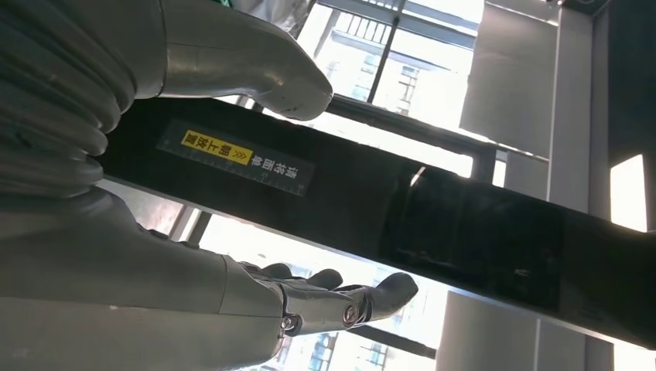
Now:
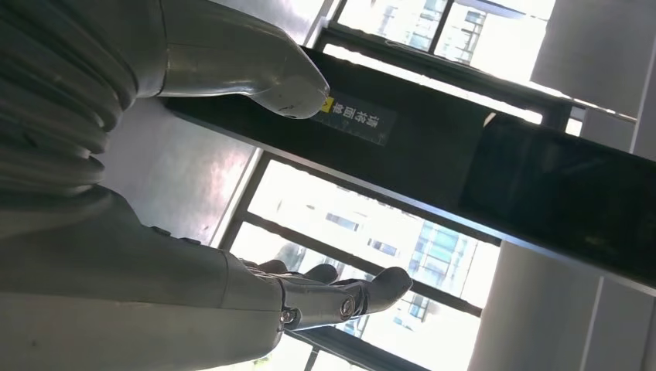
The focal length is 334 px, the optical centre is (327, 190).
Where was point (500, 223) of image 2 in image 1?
[420, 268]
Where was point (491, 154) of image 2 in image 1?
[406, 200]
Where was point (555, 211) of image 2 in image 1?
[468, 253]
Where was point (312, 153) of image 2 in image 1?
[231, 206]
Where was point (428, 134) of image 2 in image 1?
[347, 183]
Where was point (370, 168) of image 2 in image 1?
[290, 219]
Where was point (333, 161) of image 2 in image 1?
[253, 213]
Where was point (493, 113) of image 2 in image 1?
[407, 162]
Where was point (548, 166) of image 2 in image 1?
[459, 210]
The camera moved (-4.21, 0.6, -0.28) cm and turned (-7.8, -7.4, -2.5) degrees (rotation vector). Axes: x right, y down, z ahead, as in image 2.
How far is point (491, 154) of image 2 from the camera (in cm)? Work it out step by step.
Match in image 1: (406, 200)
Lens distortion: small
With the camera's turn undone = (406, 200) rotated by (7.8, 7.4, 2.5) degrees = (454, 158)
Parallax in x = 454 - 491 = -37 px
Pixels from centre = 454 - 327 = 127 px
Depth = (focal length * move right - pixels from centre * move ahead) / parallax = (334 * (-4.21) - 127 * (-0.28)) / (-37) = (-1406.14 - (-35.56)) / (-37) = -1370.58 / (-37) = 37.0 cm
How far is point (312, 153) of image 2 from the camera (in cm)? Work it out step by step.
Match in image 1: (231, 206)
Lens distortion: small
With the camera's turn undone = (231, 206) rotated by (7.8, 7.4, 2.5) degrees = (276, 157)
Parallax in x = 276 - 312 = -36 px
Pixels from centre = 276 - 327 = -51 px
Depth = (focal length * move right - pixels from centre * move ahead) / parallax = (334 * (-4.21) - (-51) * (-0.28)) / (-36) = (-1406.14 - 14.28) / (-36) = -1420.42 / (-36) = 39.5 cm
